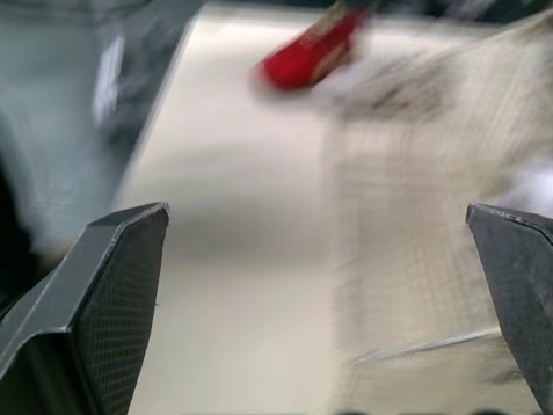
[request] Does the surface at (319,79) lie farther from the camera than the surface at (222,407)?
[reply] yes
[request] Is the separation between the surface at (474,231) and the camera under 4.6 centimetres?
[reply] no
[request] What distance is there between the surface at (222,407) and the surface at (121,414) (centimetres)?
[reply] 25.7 centimetres
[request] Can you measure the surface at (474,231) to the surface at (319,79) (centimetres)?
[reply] 50.3 centimetres
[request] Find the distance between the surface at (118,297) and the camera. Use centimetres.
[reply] 7.4 centimetres
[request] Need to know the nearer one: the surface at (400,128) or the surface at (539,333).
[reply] the surface at (539,333)
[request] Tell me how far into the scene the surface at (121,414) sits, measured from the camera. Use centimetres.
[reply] 7.3 centimetres
